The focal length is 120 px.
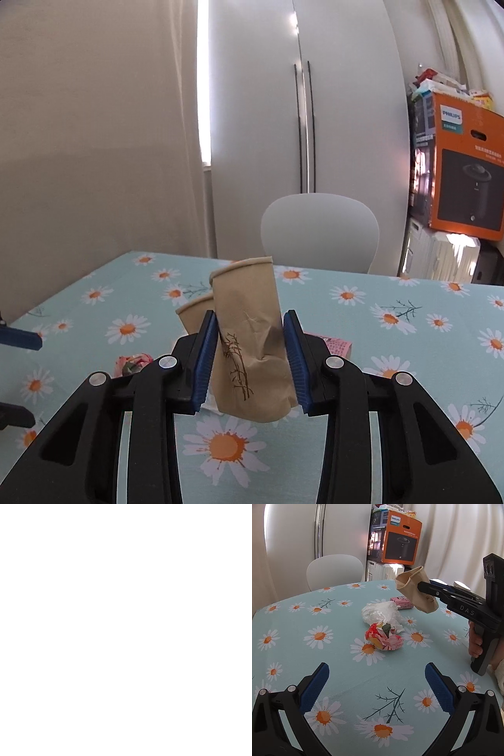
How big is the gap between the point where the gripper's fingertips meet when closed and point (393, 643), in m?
0.063

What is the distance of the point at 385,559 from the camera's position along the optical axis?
94.3 centimetres

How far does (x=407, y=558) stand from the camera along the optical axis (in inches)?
41.24

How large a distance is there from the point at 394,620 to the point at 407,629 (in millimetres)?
51

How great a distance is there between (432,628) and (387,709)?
21.7 cm

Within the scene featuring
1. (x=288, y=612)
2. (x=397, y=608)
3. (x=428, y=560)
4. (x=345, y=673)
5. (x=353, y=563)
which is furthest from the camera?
(x=428, y=560)

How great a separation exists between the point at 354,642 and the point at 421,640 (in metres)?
0.135

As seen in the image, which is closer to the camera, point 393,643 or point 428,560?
point 393,643

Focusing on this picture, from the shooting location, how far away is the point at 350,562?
70.8 centimetres

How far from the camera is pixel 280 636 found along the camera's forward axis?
0.196m

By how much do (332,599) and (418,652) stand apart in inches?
10.60

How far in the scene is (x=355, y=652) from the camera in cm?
19.9

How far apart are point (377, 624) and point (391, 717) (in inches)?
5.52

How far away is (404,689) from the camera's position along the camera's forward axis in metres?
0.158

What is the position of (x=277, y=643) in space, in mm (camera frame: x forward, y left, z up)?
(182, 209, -28)

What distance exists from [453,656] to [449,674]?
5.3cm

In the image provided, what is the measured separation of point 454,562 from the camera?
30.51 inches

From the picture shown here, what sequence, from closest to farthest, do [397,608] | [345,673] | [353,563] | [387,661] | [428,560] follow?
[345,673] < [387,661] < [397,608] < [353,563] < [428,560]

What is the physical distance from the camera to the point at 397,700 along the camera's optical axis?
144mm

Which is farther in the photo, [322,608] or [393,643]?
[322,608]

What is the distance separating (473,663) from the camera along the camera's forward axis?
18.0 centimetres

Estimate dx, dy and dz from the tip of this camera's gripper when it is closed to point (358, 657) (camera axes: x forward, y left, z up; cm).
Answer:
(6.2, 3.0, -1.0)

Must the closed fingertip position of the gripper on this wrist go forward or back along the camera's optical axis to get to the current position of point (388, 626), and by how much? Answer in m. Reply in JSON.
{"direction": "forward", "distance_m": 0.050}

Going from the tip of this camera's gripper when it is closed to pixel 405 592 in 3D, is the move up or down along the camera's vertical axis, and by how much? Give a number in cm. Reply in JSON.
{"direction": "up", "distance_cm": 9.7}

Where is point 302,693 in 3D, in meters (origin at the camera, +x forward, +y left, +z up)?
(0.061, 0.052, -0.043)

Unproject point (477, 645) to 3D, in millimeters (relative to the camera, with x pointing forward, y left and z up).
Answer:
(162, -182, -27)

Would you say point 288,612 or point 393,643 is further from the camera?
point 288,612
